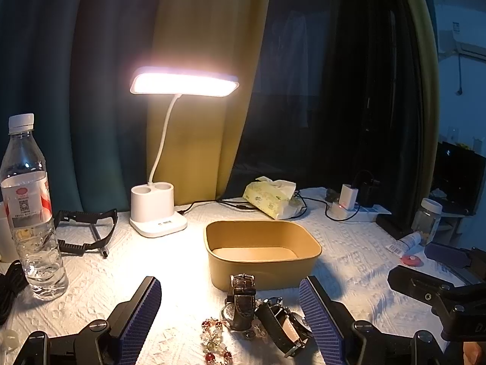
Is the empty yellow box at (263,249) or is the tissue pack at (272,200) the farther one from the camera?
tissue pack
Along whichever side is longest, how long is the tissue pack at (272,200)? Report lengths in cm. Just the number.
13.1
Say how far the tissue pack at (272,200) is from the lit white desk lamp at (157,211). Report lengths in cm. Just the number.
24.8
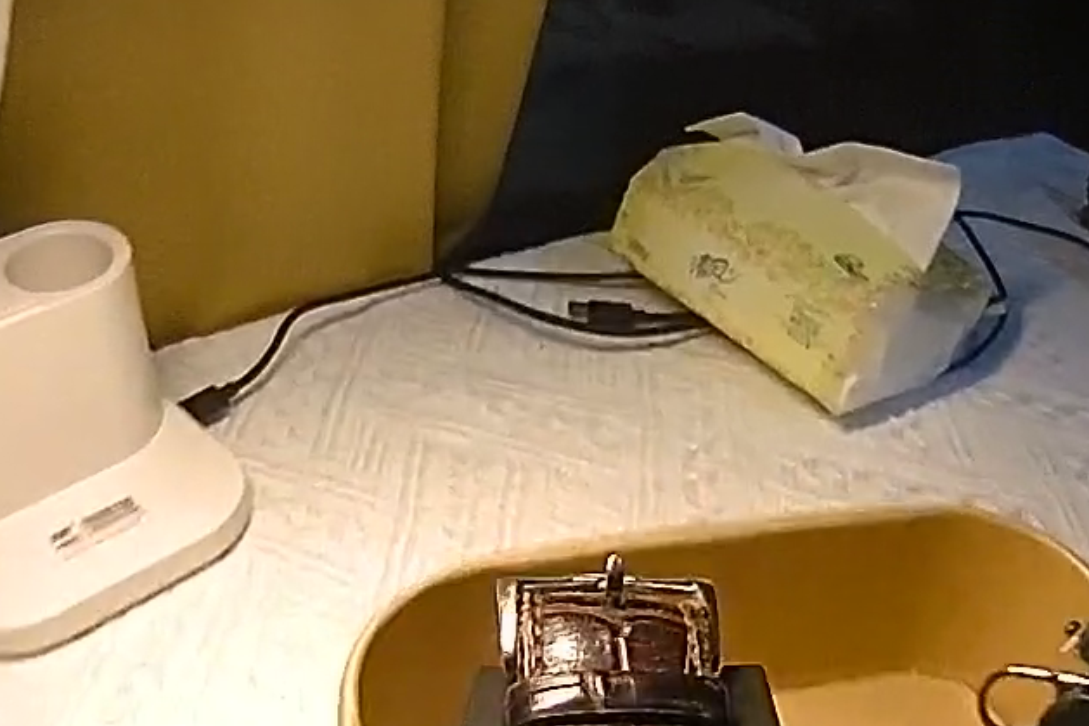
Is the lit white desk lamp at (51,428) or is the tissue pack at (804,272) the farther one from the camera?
tissue pack
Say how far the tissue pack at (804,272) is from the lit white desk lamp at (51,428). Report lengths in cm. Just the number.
24.0
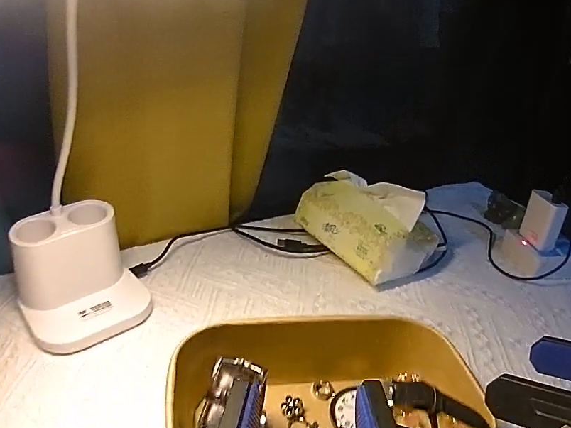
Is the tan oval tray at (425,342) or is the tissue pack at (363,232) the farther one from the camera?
tissue pack
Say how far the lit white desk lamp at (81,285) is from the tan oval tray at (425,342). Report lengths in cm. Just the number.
25.9
